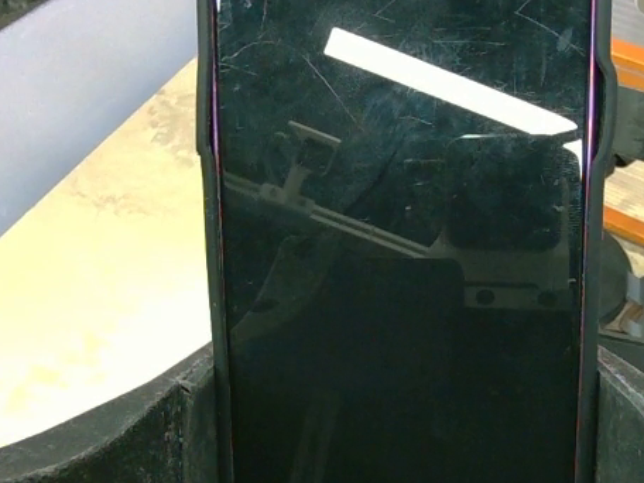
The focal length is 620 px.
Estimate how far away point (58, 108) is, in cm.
65.2
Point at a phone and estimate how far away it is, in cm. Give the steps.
Position in the image: (408, 72)
Opposite edges: (209, 264), (593, 264)
Apparent size = 593 - 209 = 384 px
True size ≈ 7.1 cm
Depth = focal length * true size / apparent size = 620 * 7.1 / 384 = 11.5 cm
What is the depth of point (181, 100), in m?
0.703
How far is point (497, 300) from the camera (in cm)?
11.2
